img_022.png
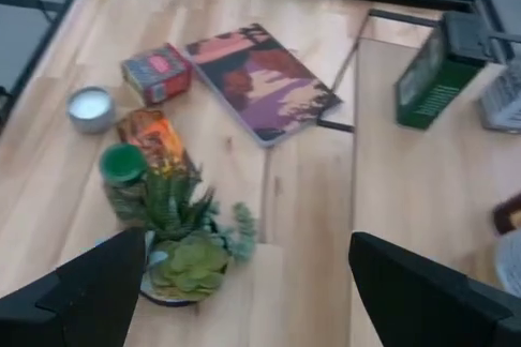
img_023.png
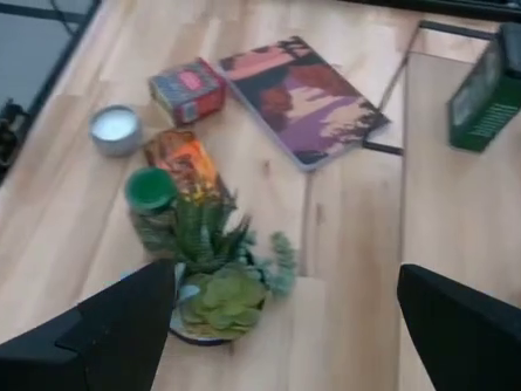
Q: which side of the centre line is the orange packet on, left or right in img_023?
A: left
